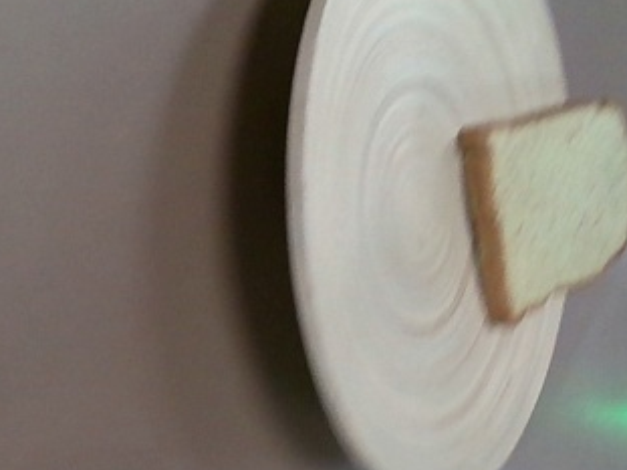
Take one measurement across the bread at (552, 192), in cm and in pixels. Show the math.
Actual size ≈ 10.9 cm
Edges: (539, 110), (568, 288)
Size in the image = √((568 - 539)² + (288 - 110)²) = 180 px
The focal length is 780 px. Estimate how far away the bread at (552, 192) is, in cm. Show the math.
Depth = focal length × actual size / size in the image = 780 × 10.9 / 180 = 47.2 cm
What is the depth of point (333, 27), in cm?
29.8
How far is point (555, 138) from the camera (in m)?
0.450
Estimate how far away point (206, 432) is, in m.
0.304
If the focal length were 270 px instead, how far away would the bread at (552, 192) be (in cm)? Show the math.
Depth = focal length × actual size / size in the image = 270 × 10.9 / 180 = 16.4 cm
